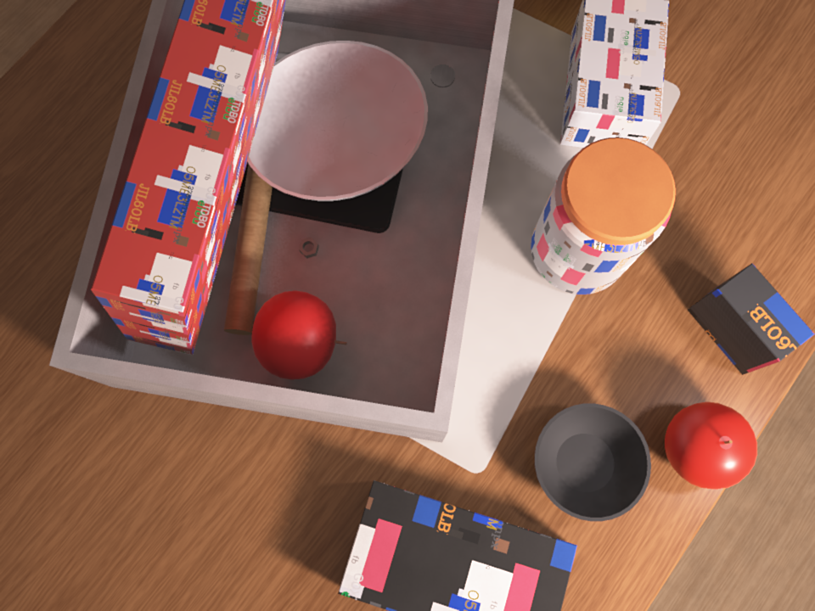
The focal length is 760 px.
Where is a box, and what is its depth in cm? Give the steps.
Position in the image: (451, 558)
Endpoints: (356, 537), (562, 603)
Span in pixels = √((562 − 356)² + (603 − 537)²) = 216 px
True span ≈ 17.0 cm
Distance = focal length × true span ÷ span in pixels = 760 × 17.0 ÷ 216 = 59.8 cm
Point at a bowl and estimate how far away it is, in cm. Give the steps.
Position in the image: (592, 462)
Endpoints: (550, 419), (634, 504)
Span in pixels = √((634 − 550)² + (504 − 419)²) = 120 px
True span ≈ 9.6 cm
Distance = focal length × true span ÷ span in pixels = 760 × 9.6 ÷ 120 = 60.8 cm
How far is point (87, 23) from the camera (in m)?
0.771
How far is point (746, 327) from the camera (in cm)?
62.0
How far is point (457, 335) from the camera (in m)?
0.567
